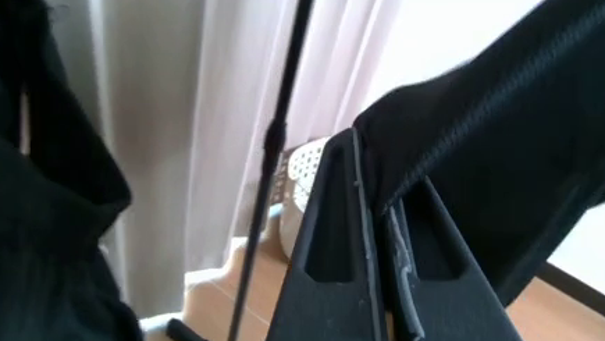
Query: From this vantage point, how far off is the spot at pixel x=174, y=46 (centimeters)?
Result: Approximately 66.1 cm.
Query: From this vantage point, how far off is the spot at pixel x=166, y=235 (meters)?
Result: Approximately 0.977 m.
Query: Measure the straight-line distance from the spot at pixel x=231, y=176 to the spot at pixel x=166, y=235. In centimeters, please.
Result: Approximately 19.5 cm.
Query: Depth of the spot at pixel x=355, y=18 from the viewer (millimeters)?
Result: Approximately 1217 mm.
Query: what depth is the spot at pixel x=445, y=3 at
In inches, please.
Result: Approximately 53.8 in.
